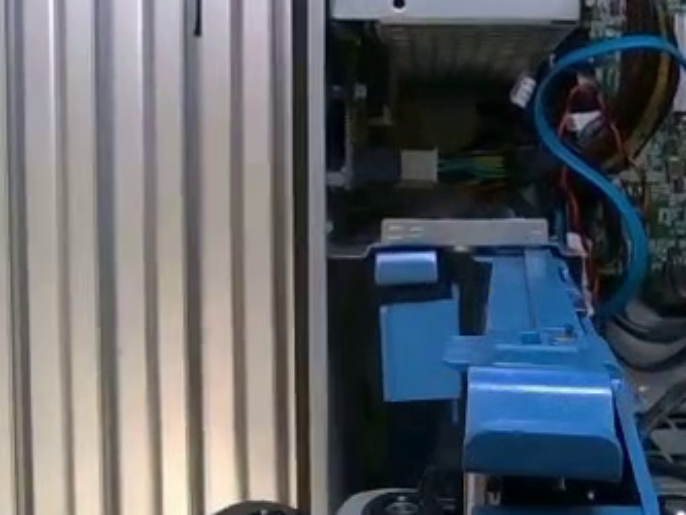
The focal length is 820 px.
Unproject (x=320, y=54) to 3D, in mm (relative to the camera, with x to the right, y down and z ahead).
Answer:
(-5, -49, 198)

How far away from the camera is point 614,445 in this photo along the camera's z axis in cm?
10.6

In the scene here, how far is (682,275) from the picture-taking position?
336mm

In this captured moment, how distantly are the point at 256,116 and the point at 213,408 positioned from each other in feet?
0.436

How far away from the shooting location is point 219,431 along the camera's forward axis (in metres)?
0.384

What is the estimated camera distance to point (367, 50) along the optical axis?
0.235 meters

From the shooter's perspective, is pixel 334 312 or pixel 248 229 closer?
pixel 334 312

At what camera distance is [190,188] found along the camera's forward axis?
0.376m

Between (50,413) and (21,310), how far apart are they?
0.157 ft

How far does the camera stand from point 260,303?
0.377 metres

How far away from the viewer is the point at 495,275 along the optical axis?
0.200 m

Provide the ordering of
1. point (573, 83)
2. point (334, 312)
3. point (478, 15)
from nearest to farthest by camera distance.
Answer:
point (478, 15)
point (334, 312)
point (573, 83)

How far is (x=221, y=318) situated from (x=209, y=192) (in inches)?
2.23

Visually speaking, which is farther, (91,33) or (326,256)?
(91,33)

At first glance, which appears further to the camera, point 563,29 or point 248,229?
point 248,229

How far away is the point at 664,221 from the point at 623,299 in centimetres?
10.3

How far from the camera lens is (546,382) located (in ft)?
0.380

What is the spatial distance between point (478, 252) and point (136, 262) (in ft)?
0.685

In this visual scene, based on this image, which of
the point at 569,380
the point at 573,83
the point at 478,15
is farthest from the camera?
the point at 573,83

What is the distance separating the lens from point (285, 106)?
36.9cm

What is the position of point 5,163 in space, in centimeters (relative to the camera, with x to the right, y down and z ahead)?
(-14.8, -4.2, 38.0)

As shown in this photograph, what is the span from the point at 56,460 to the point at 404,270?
244 millimetres

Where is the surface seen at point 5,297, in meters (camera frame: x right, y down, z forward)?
(-0.148, 0.017, 0.385)
